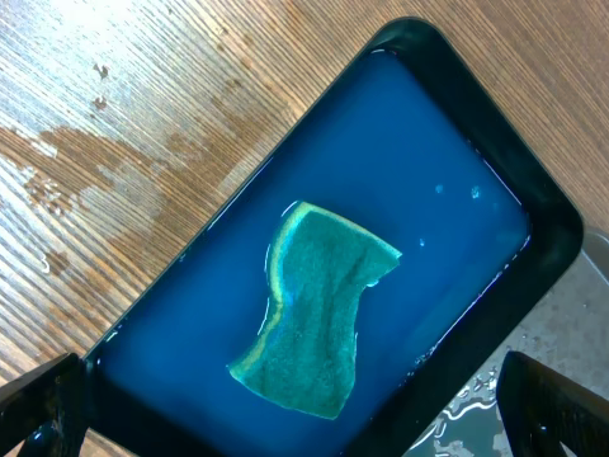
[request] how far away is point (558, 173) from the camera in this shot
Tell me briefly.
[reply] I'd estimate 29.6 cm.
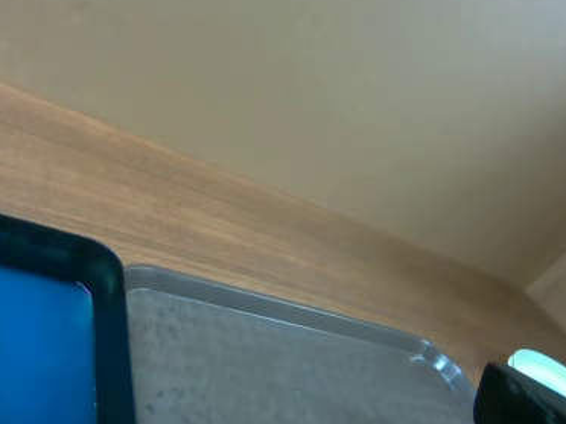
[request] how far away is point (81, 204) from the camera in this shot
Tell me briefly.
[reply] I'd estimate 42.2 cm.
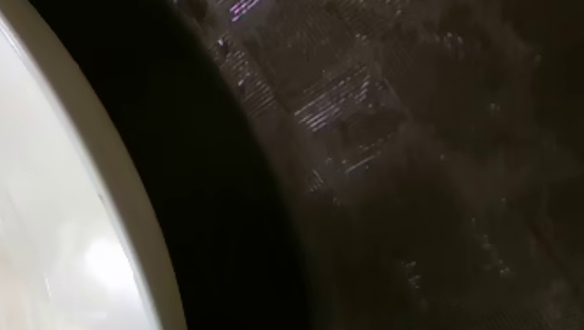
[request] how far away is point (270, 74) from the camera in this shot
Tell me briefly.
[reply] I'd estimate 7.9 cm.
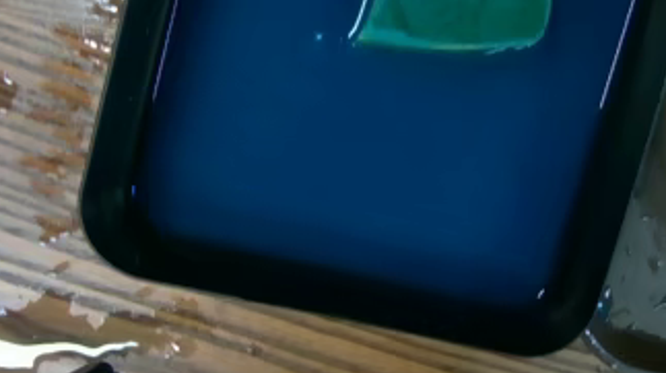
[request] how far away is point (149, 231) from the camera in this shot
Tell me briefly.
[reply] I'd estimate 27.2 cm.
